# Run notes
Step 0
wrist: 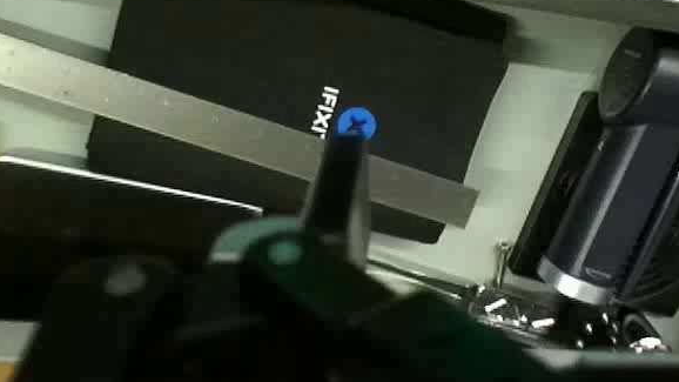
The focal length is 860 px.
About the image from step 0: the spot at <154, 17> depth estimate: 46 cm
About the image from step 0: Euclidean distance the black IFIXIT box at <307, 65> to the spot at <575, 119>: 18 cm
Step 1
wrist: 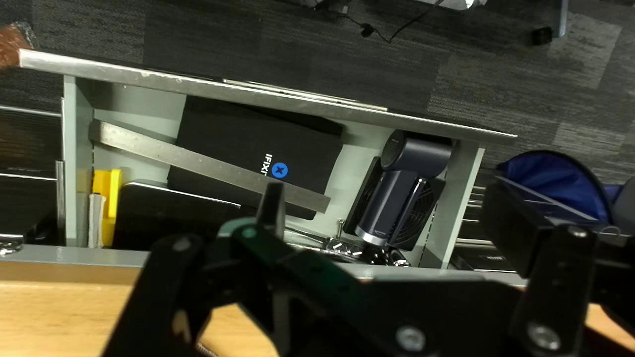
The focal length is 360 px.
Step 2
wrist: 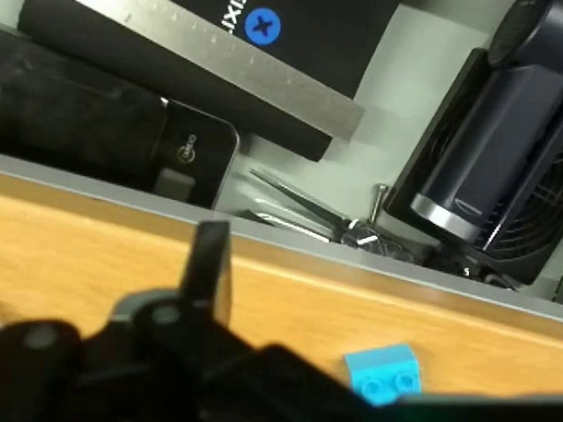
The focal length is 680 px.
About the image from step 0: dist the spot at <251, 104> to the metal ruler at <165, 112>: 5 cm
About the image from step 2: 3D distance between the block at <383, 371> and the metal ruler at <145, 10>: 26 cm
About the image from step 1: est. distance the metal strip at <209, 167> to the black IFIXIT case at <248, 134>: 7 cm
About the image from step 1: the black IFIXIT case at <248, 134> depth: 47 cm
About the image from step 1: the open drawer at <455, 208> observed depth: 58 cm
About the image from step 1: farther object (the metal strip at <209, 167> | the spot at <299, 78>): The spot at <299, 78>
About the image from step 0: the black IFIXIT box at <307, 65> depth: 48 cm
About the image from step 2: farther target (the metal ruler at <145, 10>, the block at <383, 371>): The metal ruler
